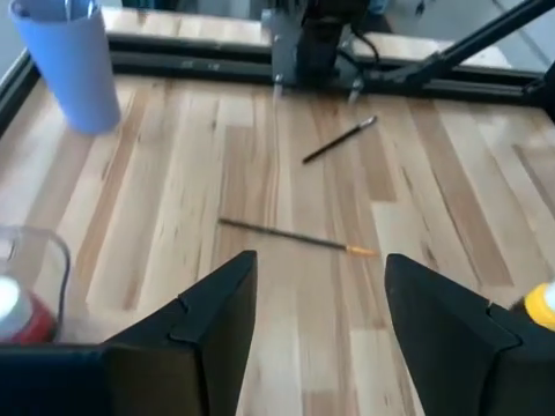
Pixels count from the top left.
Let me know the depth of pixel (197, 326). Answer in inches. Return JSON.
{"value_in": 2.5}

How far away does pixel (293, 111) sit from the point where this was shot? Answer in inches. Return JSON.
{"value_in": 19.7}

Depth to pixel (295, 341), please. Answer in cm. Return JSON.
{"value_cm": 30.8}

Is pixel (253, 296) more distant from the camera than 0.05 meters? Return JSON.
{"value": true}

